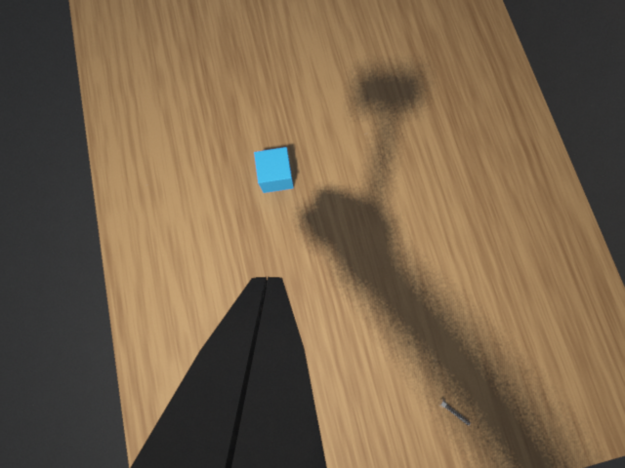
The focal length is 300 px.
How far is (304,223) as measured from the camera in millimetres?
385

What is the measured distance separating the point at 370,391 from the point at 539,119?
0.43 meters

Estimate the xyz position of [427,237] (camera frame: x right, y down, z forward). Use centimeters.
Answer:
(14.7, 0.4, 38.2)

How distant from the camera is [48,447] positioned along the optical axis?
1.18m

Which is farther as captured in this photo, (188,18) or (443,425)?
(188,18)

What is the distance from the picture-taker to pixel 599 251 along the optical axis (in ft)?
1.24

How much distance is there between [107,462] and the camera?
46.06 inches

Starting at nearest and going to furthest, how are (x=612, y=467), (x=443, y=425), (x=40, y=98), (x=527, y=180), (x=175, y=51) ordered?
(x=443, y=425)
(x=527, y=180)
(x=175, y=51)
(x=612, y=467)
(x=40, y=98)

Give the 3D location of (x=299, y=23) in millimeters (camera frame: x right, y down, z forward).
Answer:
(-19, -309, 437)

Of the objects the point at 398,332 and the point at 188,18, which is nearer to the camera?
the point at 398,332

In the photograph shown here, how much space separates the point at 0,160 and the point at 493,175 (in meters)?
1.99

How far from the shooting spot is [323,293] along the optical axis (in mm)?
370

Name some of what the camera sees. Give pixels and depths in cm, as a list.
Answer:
- block [273, 170]: 35.5 cm
- bolt [453, 411]: 34.1 cm

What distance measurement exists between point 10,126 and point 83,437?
1447 mm

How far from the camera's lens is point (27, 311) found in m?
1.27

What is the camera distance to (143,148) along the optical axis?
40.3 centimetres

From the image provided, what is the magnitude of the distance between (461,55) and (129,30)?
1.588 feet

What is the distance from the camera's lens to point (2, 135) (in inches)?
55.51
